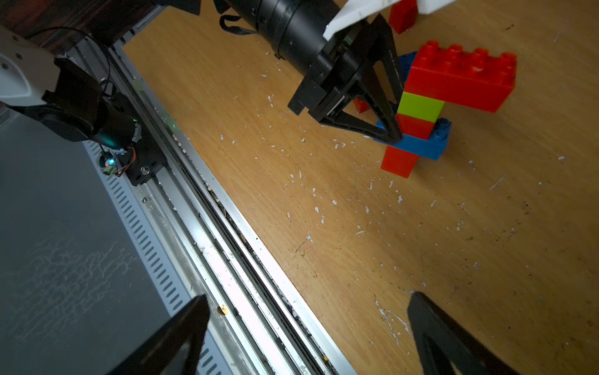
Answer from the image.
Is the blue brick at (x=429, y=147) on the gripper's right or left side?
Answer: Right
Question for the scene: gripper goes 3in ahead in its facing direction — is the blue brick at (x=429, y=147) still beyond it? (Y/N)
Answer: Y
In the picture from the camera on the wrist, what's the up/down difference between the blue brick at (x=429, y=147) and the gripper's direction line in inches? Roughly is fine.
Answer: 1in up
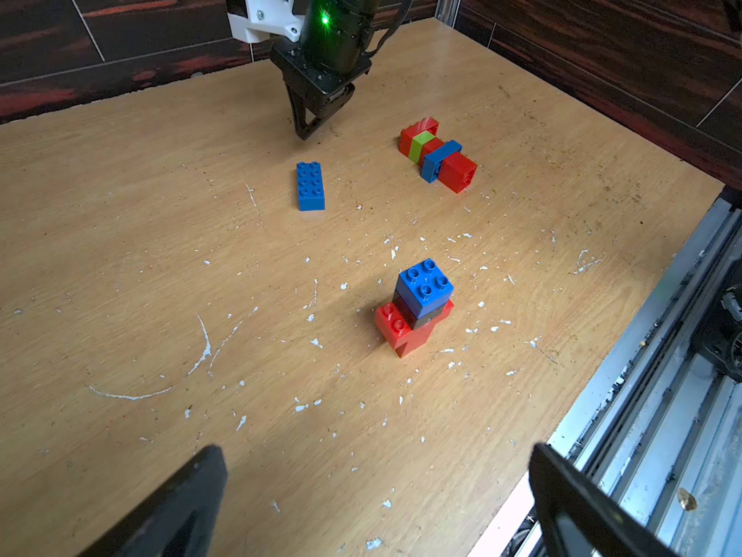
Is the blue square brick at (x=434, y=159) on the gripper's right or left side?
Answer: Right
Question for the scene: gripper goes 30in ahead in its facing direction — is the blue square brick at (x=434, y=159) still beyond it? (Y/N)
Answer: N
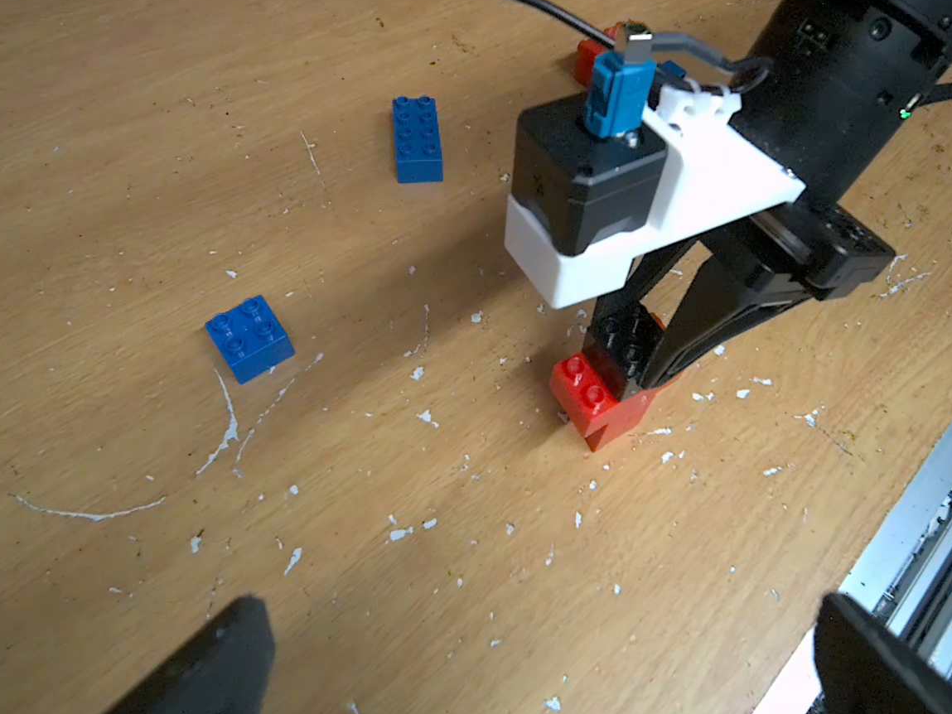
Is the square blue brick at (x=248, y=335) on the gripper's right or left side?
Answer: Left
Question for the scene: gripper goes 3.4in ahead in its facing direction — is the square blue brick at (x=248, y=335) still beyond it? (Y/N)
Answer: Y
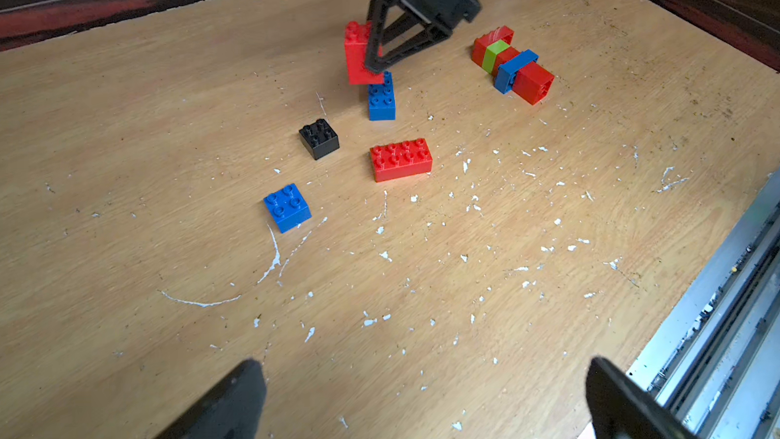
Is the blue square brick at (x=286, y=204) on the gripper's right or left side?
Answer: Left
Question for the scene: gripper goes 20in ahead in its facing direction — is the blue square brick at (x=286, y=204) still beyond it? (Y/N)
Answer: N
